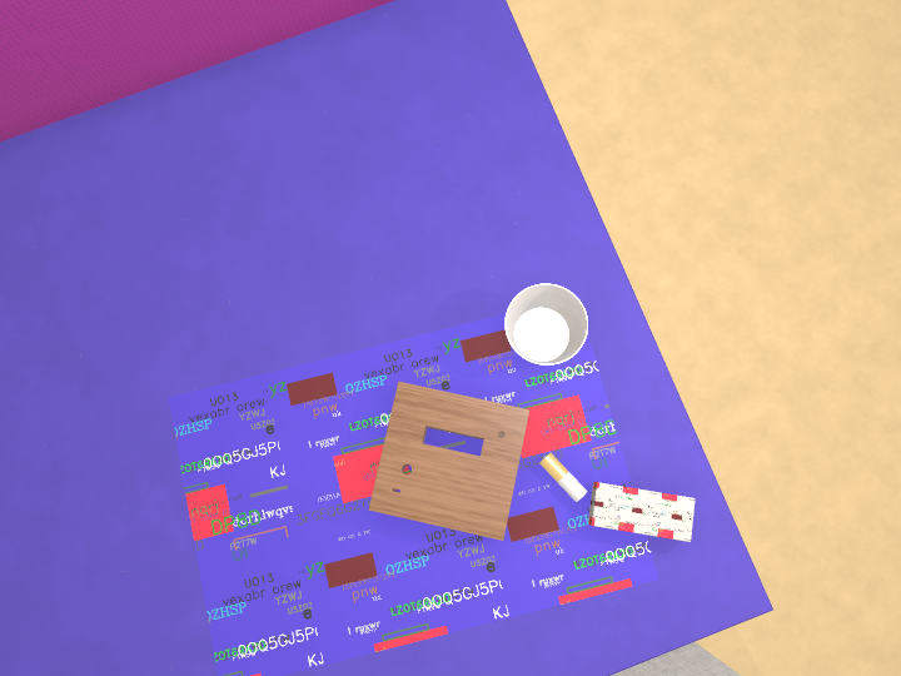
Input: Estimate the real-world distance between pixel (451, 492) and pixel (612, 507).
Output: About 8 inches.
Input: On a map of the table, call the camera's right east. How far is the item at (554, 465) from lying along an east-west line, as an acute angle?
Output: About 47°.
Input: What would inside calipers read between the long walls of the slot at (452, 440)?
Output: About 1 inch.
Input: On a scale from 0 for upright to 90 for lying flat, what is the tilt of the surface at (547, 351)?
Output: About 90°.
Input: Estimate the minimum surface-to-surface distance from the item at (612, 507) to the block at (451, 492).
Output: About 4 inches.
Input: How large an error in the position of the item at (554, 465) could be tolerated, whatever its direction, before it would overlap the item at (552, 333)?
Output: About 5 inches.
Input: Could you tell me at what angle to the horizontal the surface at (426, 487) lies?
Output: About 0°.
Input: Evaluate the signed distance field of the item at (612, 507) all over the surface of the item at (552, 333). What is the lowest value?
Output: About 6 inches.
